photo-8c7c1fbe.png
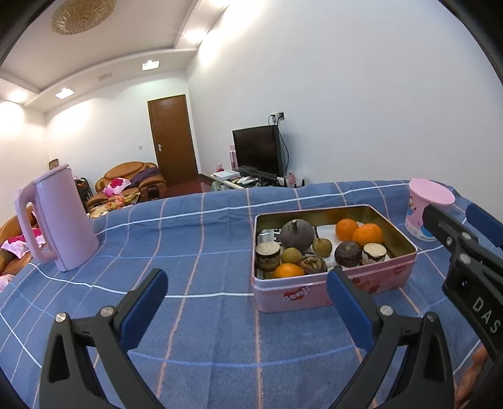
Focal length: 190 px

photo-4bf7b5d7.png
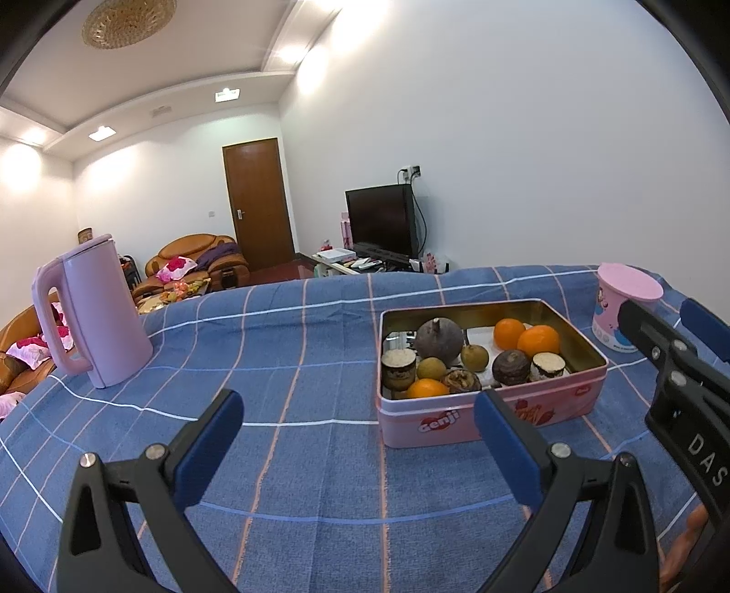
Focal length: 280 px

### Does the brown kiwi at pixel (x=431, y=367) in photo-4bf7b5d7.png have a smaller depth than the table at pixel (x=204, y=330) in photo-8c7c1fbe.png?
nope

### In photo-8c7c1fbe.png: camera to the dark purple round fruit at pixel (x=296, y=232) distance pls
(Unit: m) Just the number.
0.25

